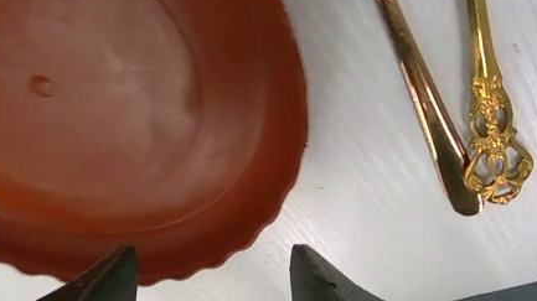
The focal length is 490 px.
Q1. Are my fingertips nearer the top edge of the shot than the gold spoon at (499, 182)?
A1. No.

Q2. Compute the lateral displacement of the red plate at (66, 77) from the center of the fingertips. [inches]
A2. Lining my fingers up with the red plate at (66, 77) takes a sideways move of 1.9 inches left.

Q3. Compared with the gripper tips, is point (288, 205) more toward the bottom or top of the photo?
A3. Point (288, 205) is closer to the top edge than the gripper tips.

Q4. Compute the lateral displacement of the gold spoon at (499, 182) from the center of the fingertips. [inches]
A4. Lining my fingers up with the gold spoon at (499, 182) takes a sideways move of 3.7 inches right.

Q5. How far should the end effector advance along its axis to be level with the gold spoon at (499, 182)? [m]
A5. In the gripper's forward direction, the gap from the tips to the gold spoon at (499, 182) measures 0.023 metres.

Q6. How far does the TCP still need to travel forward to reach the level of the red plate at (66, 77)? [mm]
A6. Along the gripper's pointing direction, the red plate at (66, 77) lies ahead of the fingertips by 47 millimetres.

